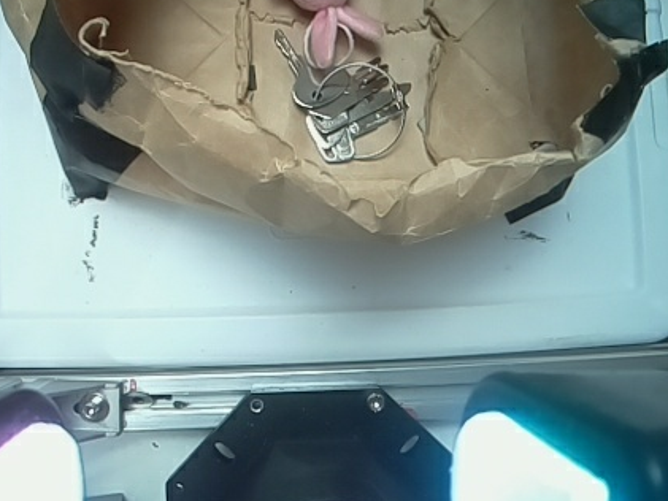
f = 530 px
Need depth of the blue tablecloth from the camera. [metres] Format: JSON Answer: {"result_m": null}
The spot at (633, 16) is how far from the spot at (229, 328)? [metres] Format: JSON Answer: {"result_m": 0.226}
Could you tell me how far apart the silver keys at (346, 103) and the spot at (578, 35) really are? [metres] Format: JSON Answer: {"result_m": 0.129}
